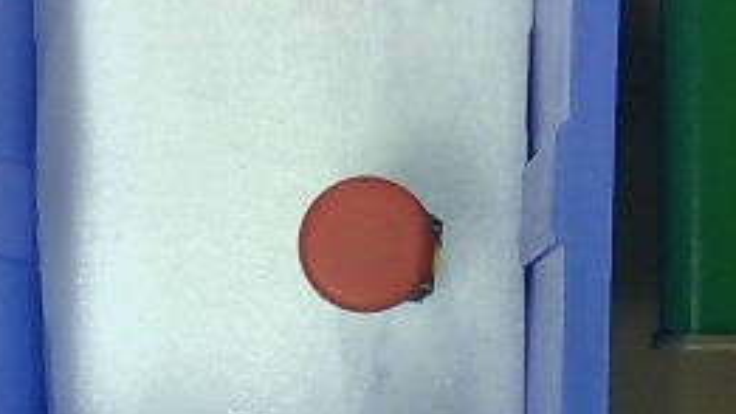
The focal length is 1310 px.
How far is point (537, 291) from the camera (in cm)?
41.1
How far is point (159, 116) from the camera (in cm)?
44.7
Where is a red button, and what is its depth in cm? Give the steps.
Pixel: (368, 240)
Opposite edges: (300, 243), (435, 243)
Apparent size = 435 − 300 = 135 px
True size ≈ 3.8 cm
Depth = focal length × true size / apparent size = 1310 × 3.8 / 135 = 36.9 cm
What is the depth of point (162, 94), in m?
0.45
